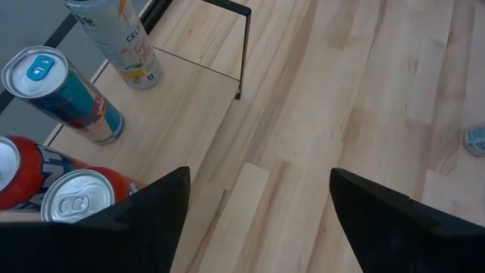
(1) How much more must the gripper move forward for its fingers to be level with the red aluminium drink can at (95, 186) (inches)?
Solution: In the gripper's forward direction, the gap from the tips to the red aluminium drink can at (95, 186) measures 2.8in.
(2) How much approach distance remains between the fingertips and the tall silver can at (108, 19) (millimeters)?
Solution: The along-axis distance from the fingertips to the tall silver can at (108, 19) works out to 162mm.
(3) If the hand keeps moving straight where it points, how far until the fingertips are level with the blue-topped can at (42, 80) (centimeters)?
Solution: Projected onto the approach axis, the distance from the fingertips to the blue-topped can at (42, 80) comes to 11.6cm.
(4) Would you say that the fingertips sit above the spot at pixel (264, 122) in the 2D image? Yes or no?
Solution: No.
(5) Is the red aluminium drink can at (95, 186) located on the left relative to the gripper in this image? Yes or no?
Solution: yes
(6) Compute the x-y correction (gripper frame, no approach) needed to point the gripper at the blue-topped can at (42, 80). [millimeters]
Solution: The sideways and vertical offset from the gripper's axis to the blue-topped can at (42, 80) is 184mm left and 32mm up.
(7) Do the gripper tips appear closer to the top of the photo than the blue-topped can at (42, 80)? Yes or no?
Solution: No.
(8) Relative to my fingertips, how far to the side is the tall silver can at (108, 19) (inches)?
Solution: The horizontal offset in the image from the tool tip to the tall silver can at (108, 19) is 5.6in left.
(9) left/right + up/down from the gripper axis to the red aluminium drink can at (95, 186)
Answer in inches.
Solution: To line the gripper up with the red aluminium drink can at (95, 186) in its own frame, it should move 5.1in left and 1.8in down.
